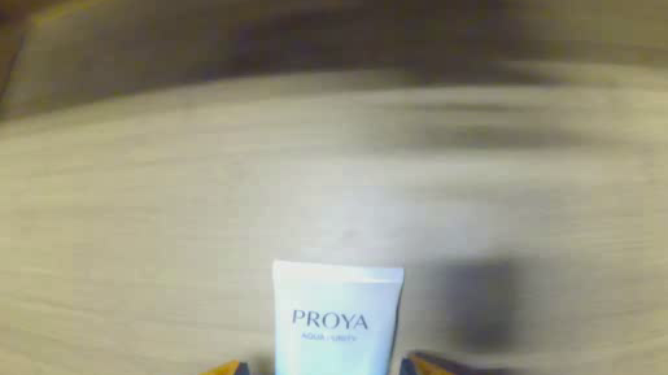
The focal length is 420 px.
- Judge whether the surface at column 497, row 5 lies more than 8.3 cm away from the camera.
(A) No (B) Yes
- (B) Yes
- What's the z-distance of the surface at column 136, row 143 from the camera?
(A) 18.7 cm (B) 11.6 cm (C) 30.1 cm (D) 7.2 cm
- (A) 18.7 cm
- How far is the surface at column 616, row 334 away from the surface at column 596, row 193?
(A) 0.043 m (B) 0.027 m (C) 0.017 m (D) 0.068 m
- (D) 0.068 m
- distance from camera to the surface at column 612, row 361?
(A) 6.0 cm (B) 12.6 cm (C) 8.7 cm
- (B) 12.6 cm
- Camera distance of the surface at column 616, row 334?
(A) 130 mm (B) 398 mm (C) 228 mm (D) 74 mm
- (A) 130 mm
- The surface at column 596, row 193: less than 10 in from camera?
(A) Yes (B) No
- (A) Yes
